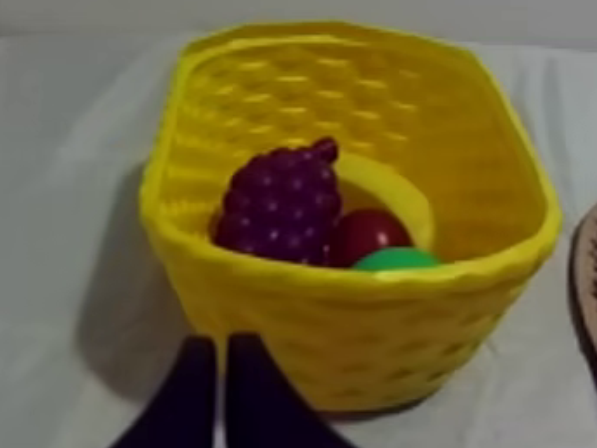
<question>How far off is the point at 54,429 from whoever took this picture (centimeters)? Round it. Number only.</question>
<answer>31</answer>
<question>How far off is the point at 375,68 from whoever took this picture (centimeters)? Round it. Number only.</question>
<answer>43</answer>
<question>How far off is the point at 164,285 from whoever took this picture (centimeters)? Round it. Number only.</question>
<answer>39</answer>
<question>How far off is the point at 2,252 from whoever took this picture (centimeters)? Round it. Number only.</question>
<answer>41</answer>
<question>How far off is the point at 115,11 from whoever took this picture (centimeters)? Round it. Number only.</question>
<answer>66</answer>
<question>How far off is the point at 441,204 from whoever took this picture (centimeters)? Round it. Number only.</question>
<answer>40</answer>
